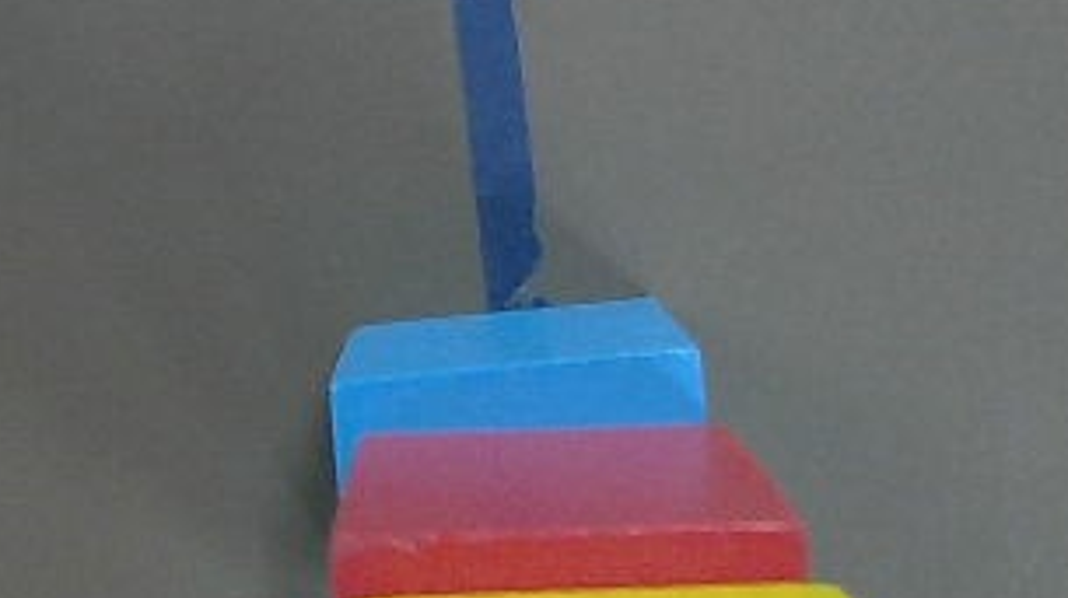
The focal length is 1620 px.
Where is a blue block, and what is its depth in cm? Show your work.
Location: (586, 365)
Edge pixels: (333, 407), (696, 347)
Span in pixels = sqrt((696 - 333)^2 + (407 - 347)^2) = 368 px
Real span: about 4.9 cm
Depth = focal length * real span / span in pixels = 1620 * 4.9 / 368 = 21.6 cm
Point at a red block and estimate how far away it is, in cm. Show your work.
Location: (625, 505)
Edge pixels: (335, 528), (778, 491)
Span in pixels = sqrt((778 - 335)^2 + (528 - 491)^2) = 445 px
Real span: about 5.0 cm
Depth = focal length * real span / span in pixels = 1620 * 5.0 / 445 = 18.2 cm
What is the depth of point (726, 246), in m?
0.266
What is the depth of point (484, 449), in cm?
20.7
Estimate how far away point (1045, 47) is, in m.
0.267
